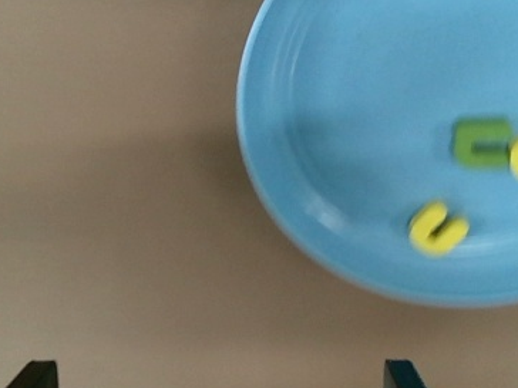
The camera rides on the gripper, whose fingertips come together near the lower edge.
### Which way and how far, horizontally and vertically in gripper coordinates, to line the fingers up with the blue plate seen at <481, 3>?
It's 10.1 centimeters to the right and 12.2 centimeters up in the gripper's frame.

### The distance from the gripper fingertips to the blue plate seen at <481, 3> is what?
My estimate: 17.2 centimeters.

